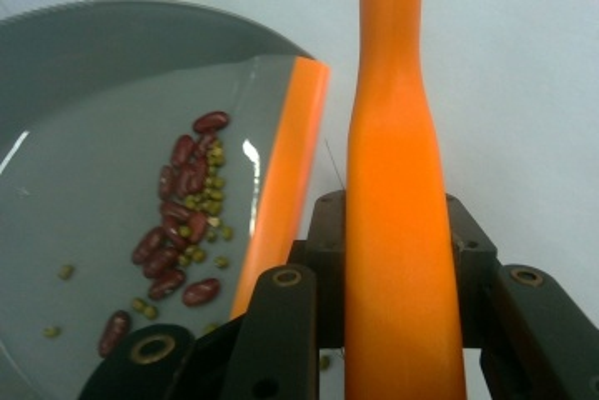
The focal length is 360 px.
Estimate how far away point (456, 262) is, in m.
0.078
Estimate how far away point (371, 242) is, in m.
0.078
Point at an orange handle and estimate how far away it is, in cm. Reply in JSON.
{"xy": [403, 324], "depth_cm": 7.0}
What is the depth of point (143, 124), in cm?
16.9
